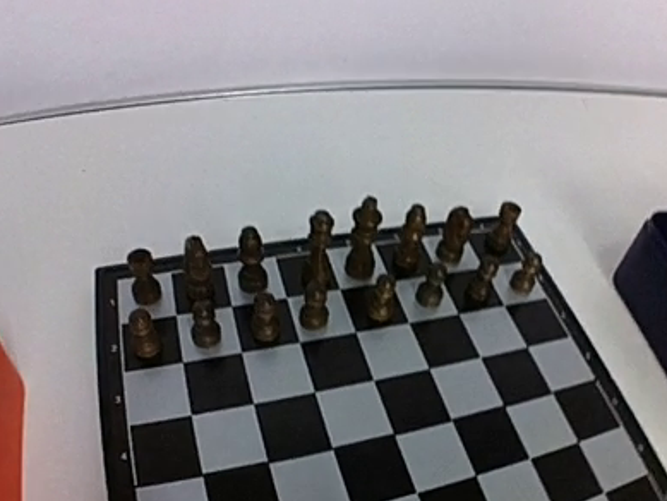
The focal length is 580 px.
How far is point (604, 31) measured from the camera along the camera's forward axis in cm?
59.9

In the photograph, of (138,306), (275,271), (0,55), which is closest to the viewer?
(138,306)

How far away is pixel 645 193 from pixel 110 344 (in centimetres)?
44.9

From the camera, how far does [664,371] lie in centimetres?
33.4

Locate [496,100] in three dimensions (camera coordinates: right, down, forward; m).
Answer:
(0.159, -0.149, 0.548)

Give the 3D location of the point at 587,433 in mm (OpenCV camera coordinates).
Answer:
(136, 98, 282)

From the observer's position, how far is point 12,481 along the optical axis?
0.791ft

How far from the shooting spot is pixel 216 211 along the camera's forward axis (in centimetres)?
39.8

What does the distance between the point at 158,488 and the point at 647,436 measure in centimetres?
26.0

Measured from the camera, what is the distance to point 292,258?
0.353 meters

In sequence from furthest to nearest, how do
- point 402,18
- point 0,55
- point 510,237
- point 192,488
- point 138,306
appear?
point 402,18
point 0,55
point 510,237
point 138,306
point 192,488

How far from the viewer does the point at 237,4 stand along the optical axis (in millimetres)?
490

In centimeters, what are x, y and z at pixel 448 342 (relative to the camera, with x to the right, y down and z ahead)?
(6.4, 5.1, 31.9)

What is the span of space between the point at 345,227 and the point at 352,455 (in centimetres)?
17.3

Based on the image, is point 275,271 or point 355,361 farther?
point 275,271

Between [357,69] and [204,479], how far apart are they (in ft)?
1.441

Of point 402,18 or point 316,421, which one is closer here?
point 316,421

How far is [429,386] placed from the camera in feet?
0.973

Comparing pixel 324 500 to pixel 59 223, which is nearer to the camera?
pixel 324 500

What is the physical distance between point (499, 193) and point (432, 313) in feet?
0.513

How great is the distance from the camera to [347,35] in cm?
54.0

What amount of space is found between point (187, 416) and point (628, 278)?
0.299 m

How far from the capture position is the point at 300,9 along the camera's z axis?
1.673 ft
